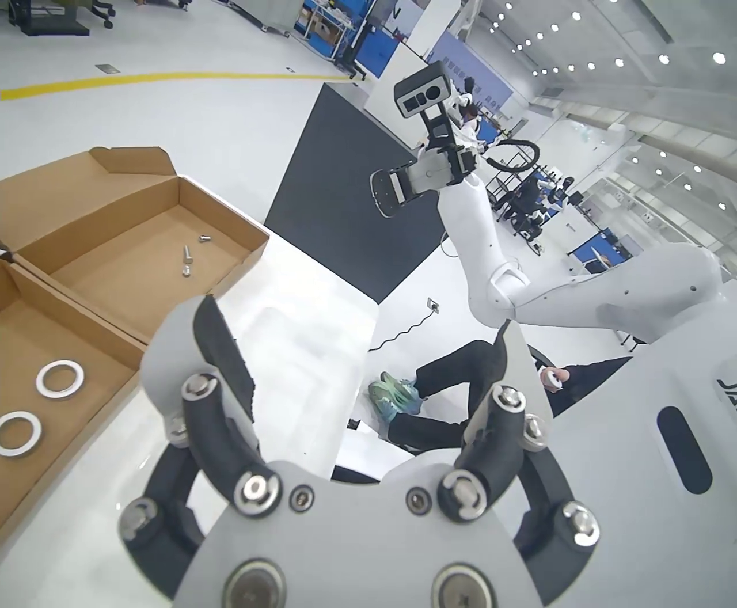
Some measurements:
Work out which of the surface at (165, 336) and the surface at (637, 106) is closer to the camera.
surface at (165, 336)
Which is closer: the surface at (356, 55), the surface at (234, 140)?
surface at (234, 140)
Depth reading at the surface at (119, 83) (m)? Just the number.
1.80
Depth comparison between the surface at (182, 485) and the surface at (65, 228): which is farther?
surface at (65, 228)
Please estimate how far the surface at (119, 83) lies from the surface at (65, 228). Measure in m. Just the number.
2.45
